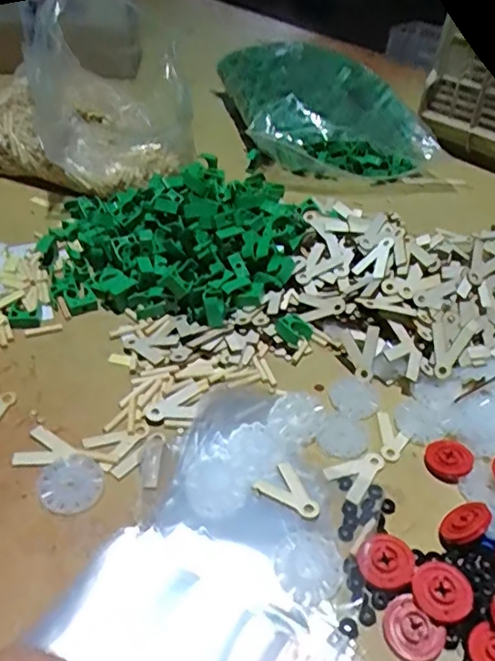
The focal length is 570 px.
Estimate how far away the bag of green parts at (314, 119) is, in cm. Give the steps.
Opposite edges: (230, 52), (409, 175)
Real size ~ 31.0 cm
Size in pixels = sqrt((409 - 230)**2 + (175 - 52)**2) = 217 px
Depth = focal length * real size / size in pixels = 570 * 31.0 / 217 = 81.4 cm
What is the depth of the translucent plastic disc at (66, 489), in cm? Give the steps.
Opposite edges: (36, 485), (104, 485)
Real size ~ 4.3 cm
Size in pixels = 104 - 36 = 68 px
Depth = focal length * real size / size in pixels = 570 * 4.3 / 68 = 36.0 cm
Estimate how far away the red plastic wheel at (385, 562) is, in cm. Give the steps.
Opposite edges: (356, 561), (415, 561)
Real size ~ 3.5 cm
Size in pixels = 415 - 356 = 59 px
Depth = focal length * real size / size in pixels = 570 * 3.5 / 59 = 33.8 cm
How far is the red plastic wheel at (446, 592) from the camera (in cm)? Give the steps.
Opposite edges: (443, 561), (443, 625)
Real size ~ 3.6 cm
Size in pixels = 625 - 561 = 64 px
Depth = focal length * real size / size in pixels = 570 * 3.6 / 64 = 32.1 cm
